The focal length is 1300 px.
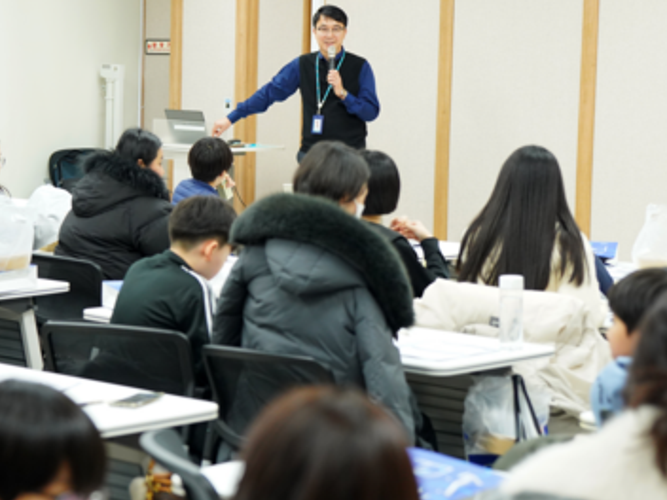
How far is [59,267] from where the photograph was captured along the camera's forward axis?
500 centimetres

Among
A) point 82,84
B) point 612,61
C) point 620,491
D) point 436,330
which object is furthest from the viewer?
point 82,84

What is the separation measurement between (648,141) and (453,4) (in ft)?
5.39

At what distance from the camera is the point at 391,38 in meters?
9.30

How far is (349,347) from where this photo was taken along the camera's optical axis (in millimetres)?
3494

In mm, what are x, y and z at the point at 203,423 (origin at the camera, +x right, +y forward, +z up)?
(-371, 3727, -495)

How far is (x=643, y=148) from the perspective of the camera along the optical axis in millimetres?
8388

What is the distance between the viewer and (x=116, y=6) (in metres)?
10.1

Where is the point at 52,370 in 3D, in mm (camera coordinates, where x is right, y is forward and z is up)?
(-906, 4161, -389)

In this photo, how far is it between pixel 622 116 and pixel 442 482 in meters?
6.24

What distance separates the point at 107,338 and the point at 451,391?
1126mm

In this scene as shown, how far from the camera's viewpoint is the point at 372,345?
3.43m

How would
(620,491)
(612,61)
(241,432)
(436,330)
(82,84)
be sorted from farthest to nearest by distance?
1. (82,84)
2. (612,61)
3. (436,330)
4. (241,432)
5. (620,491)

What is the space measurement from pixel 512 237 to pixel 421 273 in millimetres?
491

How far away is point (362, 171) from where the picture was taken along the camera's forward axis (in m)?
4.11

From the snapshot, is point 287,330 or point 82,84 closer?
point 287,330

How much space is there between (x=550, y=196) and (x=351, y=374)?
43.6 inches

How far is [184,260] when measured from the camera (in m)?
3.91

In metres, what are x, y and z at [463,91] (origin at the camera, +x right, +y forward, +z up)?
(0.89, 9.03, 1.09)

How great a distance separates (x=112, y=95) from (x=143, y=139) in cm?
449

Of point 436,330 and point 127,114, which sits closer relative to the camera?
point 436,330

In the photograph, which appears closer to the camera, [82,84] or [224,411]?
[224,411]

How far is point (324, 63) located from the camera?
26.3 ft
